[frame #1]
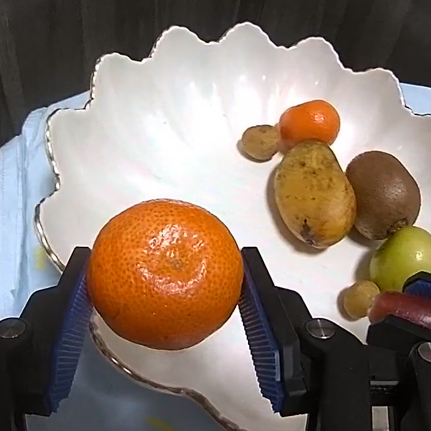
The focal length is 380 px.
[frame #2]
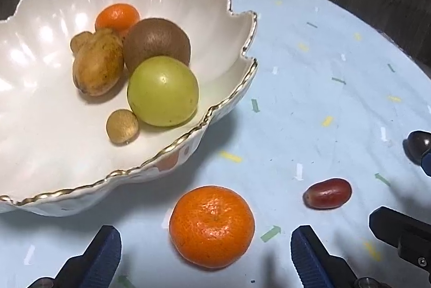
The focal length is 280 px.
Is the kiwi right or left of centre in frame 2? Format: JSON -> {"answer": "left"}
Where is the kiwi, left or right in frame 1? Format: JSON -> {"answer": "right"}
